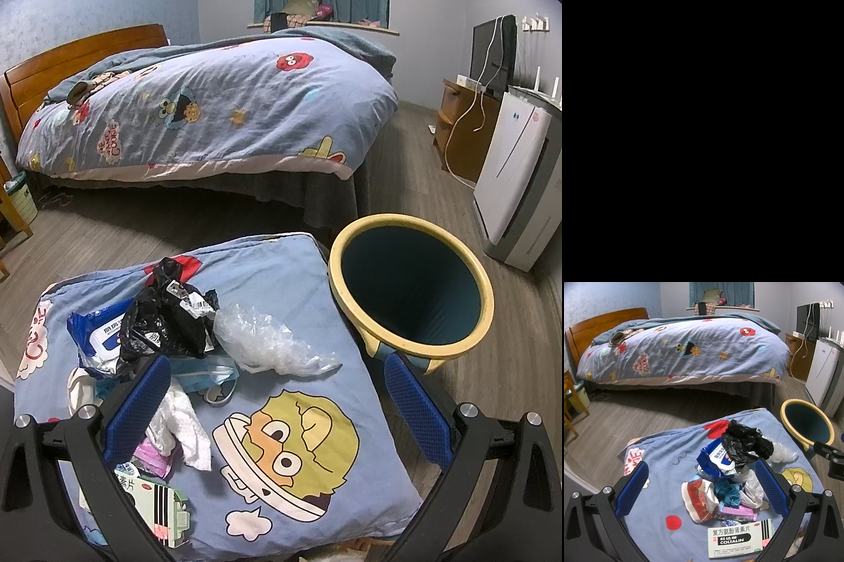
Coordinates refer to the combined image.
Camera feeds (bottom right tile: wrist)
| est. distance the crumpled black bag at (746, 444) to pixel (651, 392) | 98.6 centimeters |
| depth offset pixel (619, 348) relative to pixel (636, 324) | -26.9 centimeters |
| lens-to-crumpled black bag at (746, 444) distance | 26.2 centimeters |
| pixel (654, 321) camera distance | 89.2 centimeters |
